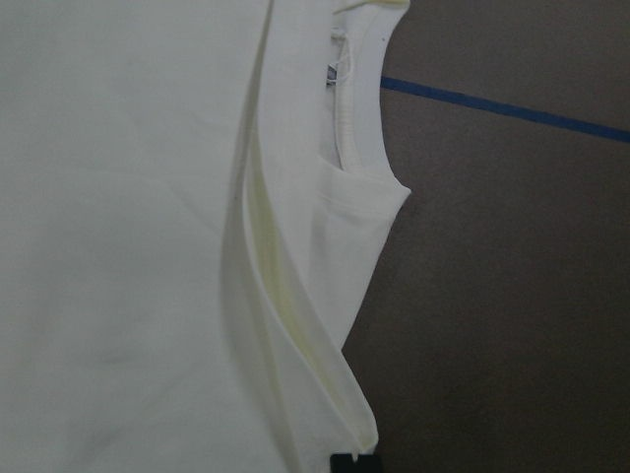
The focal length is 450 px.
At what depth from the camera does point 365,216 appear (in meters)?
0.24

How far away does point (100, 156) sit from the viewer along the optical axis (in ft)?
0.79

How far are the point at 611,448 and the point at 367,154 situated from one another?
18.8 cm

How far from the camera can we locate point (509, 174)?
0.900 feet

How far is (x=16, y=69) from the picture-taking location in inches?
10.27

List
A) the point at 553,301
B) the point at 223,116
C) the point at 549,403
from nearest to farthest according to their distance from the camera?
1. the point at 549,403
2. the point at 553,301
3. the point at 223,116

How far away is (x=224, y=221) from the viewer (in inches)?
9.13

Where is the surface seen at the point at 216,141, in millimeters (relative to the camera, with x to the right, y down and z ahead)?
(-56, -52, 255)

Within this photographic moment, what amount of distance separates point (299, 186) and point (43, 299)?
0.13m

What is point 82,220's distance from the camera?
22.3 centimetres

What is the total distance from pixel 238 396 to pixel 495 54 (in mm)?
287

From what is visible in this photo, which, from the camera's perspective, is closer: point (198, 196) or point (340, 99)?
point (198, 196)

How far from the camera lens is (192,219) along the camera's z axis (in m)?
0.23

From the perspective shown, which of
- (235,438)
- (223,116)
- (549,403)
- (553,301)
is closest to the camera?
(235,438)

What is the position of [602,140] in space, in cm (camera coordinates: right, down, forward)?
(18.9, -6.2, 29.8)

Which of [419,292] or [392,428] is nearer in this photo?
[392,428]

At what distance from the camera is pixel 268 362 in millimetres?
193

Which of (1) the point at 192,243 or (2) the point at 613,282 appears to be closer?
(1) the point at 192,243

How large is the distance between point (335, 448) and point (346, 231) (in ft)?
0.35

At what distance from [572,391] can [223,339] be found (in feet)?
0.55

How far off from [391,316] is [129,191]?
146 mm

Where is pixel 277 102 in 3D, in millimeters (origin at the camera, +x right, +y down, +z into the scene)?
(-23, -79, 272)

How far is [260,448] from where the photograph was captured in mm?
184
